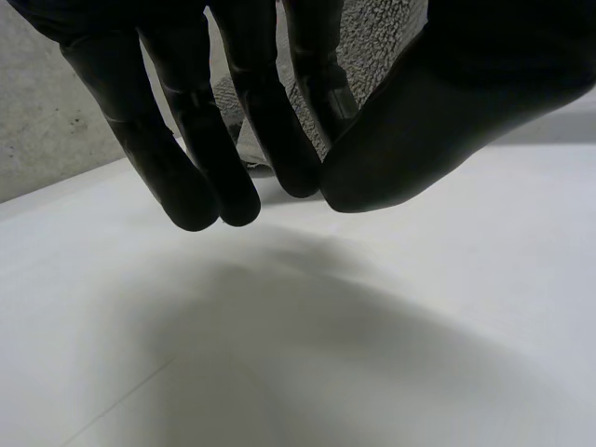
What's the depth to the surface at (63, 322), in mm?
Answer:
Around 172 mm
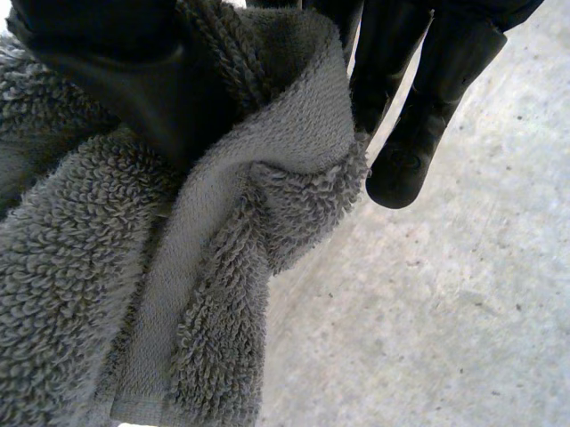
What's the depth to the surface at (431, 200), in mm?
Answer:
Around 724 mm
